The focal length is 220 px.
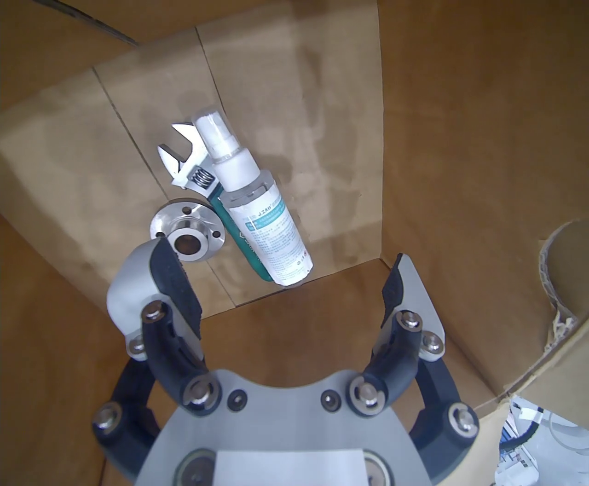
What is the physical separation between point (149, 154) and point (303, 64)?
0.121 meters

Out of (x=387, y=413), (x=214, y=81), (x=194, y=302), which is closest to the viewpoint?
(x=387, y=413)

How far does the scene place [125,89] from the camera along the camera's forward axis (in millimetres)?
126

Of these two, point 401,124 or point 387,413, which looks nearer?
point 387,413

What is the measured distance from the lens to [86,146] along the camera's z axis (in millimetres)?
138

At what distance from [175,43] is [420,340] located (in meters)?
0.194

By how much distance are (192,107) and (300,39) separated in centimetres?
8.1

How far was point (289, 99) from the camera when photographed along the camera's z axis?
0.149 m

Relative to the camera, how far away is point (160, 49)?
119mm

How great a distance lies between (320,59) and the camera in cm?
13.9

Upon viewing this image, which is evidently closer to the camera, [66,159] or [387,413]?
[387,413]

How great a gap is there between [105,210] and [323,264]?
201mm

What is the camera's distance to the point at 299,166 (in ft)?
0.579

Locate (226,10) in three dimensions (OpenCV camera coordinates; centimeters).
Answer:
(-3.3, -12.9, 11.1)

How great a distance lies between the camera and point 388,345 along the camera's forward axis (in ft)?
0.257

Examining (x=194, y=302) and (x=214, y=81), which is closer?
(x=194, y=302)

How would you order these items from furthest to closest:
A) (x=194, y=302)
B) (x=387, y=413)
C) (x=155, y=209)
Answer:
1. (x=155, y=209)
2. (x=194, y=302)
3. (x=387, y=413)

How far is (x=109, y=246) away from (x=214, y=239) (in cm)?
8.8

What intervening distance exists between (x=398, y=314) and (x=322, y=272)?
162mm

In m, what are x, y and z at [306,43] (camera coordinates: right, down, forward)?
(0.013, -0.128, 0.132)

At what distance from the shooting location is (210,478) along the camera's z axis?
0.046 meters

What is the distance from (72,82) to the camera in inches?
4.61

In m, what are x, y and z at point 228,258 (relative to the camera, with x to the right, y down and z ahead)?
(-0.055, 0.012, 0.210)
